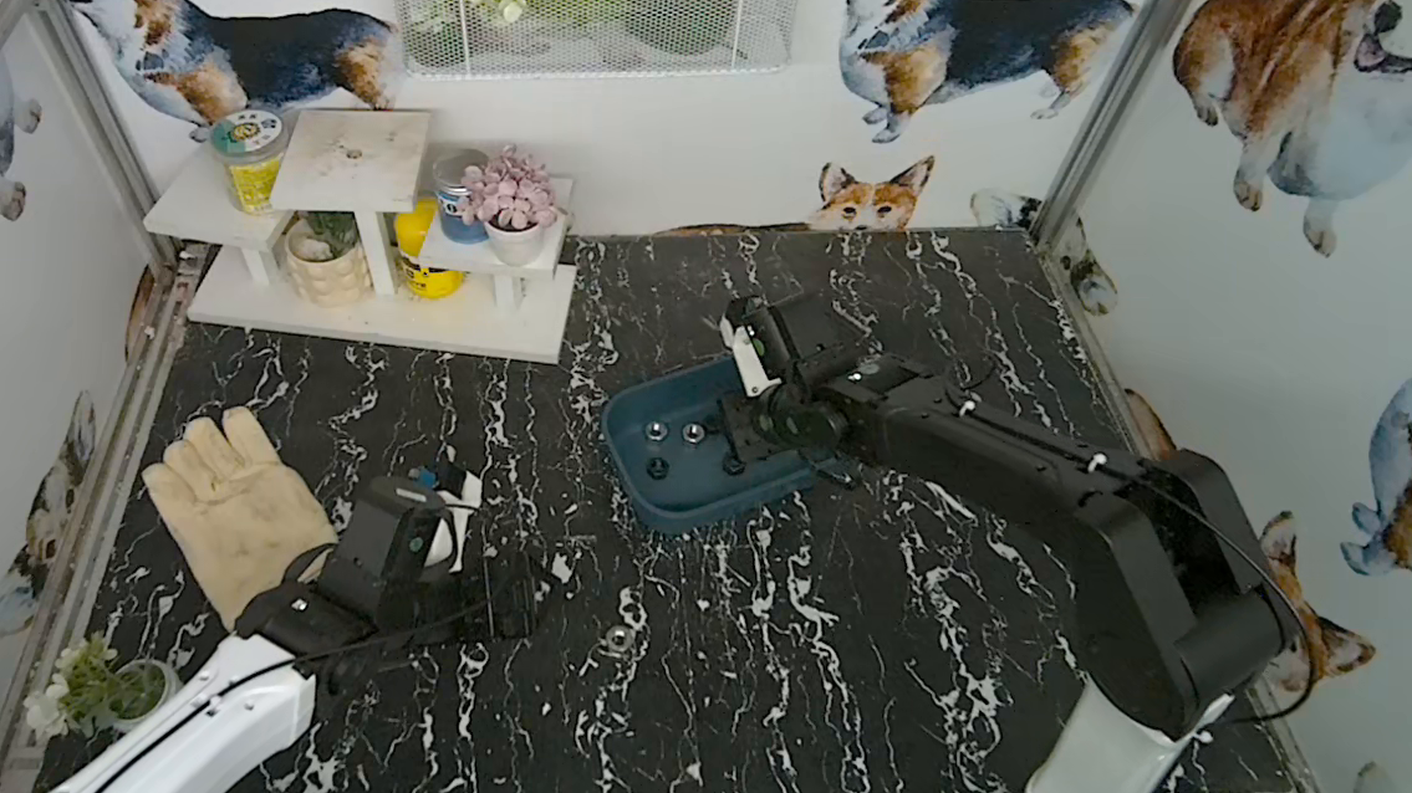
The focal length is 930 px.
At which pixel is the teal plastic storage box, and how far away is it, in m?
(672, 450), 1.030 m
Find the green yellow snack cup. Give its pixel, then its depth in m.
(251, 142), 0.994 m
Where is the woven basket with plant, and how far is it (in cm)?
(329, 265), 110.5 cm
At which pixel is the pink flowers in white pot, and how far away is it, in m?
(511, 195), 0.915 m
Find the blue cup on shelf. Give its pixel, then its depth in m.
(449, 165), 0.985 m
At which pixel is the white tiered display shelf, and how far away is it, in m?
(352, 249), 1.108 m
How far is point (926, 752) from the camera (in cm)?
83.1
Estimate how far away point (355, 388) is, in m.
1.089
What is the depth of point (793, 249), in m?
1.248
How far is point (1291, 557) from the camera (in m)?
0.881
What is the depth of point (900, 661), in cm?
87.9
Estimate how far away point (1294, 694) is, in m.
0.889
